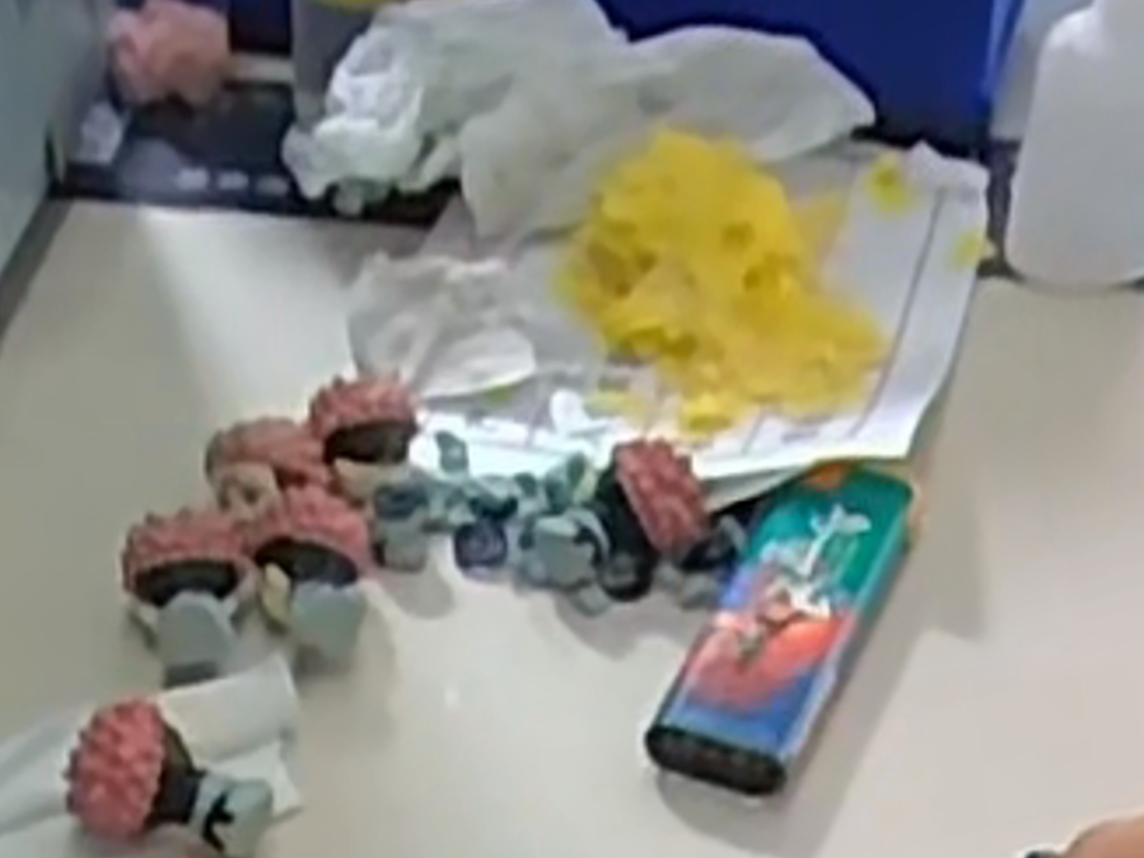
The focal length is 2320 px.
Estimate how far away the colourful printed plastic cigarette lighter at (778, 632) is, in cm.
37.2
